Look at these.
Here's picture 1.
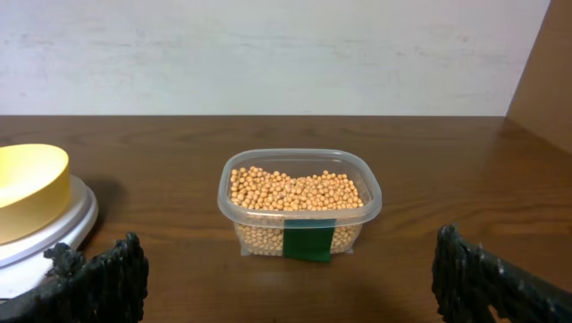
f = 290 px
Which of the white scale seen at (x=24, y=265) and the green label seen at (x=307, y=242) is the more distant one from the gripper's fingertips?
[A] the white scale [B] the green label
A
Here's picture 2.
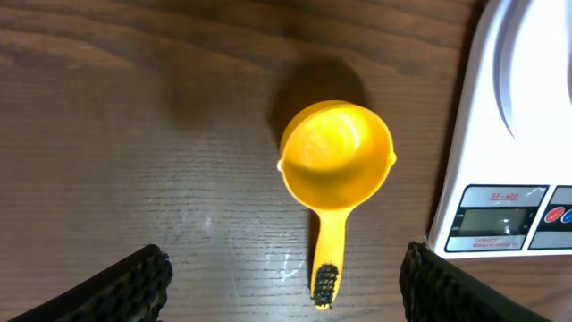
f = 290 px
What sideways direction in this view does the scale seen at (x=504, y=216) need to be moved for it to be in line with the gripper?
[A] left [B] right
A
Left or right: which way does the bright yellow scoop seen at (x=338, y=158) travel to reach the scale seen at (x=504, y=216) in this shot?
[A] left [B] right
B
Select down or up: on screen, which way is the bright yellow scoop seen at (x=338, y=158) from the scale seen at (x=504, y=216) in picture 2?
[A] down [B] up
B
